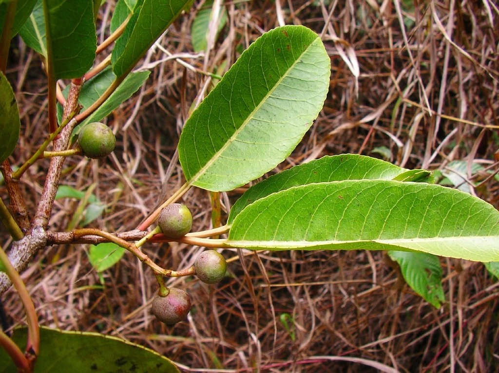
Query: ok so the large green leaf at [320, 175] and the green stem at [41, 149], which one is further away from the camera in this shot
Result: The large green leaf
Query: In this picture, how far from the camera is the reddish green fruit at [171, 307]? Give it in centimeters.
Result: 21.8 centimeters
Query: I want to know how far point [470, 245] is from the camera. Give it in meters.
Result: 0.207 meters
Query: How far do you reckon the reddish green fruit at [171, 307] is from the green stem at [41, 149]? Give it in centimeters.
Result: 7.1 centimeters
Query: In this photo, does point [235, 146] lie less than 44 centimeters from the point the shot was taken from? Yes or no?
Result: Yes
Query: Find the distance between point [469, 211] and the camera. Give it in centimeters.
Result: 20.8 centimeters
